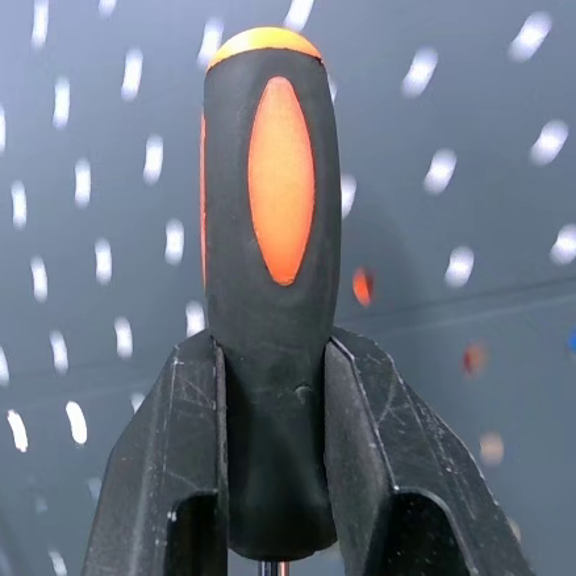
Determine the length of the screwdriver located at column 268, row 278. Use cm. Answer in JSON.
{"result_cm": 8.6}

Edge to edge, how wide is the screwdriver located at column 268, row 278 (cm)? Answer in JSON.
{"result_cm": 2.1}

